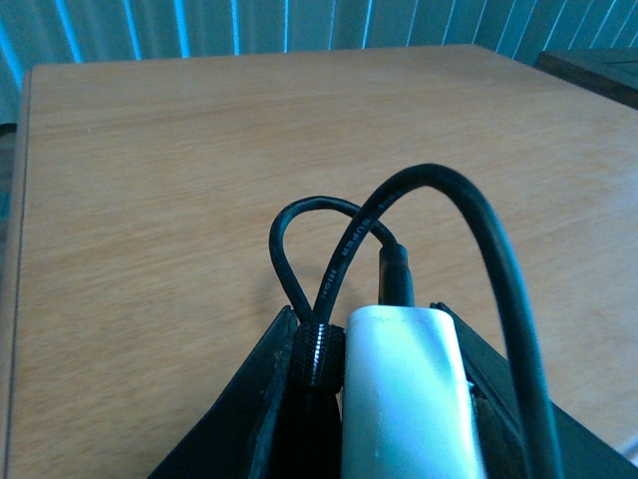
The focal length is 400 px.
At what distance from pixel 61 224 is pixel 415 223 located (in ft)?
0.583

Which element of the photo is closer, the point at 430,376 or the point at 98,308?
the point at 430,376

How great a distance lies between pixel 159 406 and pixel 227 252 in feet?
0.250

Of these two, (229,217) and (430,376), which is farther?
(229,217)

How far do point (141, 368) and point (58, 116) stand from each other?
23.7 cm

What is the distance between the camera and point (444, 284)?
0.179 metres

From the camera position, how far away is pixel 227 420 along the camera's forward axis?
63 millimetres

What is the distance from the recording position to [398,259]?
0.343 ft

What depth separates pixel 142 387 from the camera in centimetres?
12.9

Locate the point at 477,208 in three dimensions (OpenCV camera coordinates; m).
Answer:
(0.025, -0.006, 0.062)

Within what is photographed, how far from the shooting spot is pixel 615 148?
12.69 inches

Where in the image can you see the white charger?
[409,399]

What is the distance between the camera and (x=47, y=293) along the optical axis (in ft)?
0.510

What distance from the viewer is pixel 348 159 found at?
269 mm

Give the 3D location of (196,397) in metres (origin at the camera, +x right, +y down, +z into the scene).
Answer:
(-0.039, 0.049, 0.127)

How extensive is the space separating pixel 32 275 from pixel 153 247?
0.048 m

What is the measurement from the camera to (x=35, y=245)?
176 millimetres

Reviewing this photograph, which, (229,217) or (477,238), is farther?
(229,217)
